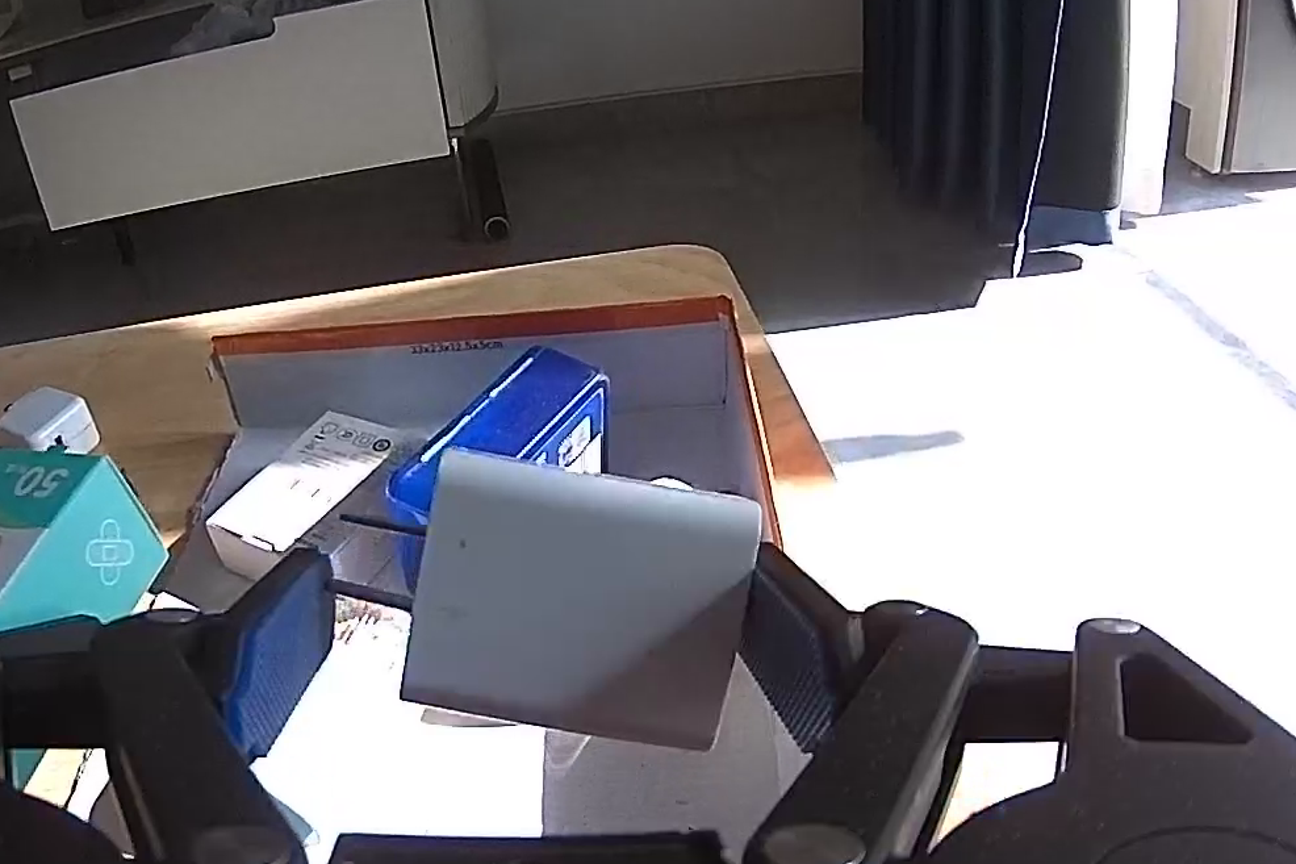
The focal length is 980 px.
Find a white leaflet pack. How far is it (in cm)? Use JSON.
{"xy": [296, 487], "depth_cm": 34.4}
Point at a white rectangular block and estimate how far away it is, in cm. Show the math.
Location: (588, 593)
Endpoints: (418, 575), (741, 629)
Size in the image = sqrt((741 - 418)^2 + (629 - 575)^2) = 327 px
Actual size ≈ 3.9 cm
Distance from the camera = focal length * actual size / size in the image = 980 * 3.9 / 327 = 11.7 cm
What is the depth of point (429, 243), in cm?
142.8
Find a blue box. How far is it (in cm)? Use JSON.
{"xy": [521, 422], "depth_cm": 30.9}
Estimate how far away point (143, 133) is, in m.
1.216
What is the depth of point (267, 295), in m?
1.365
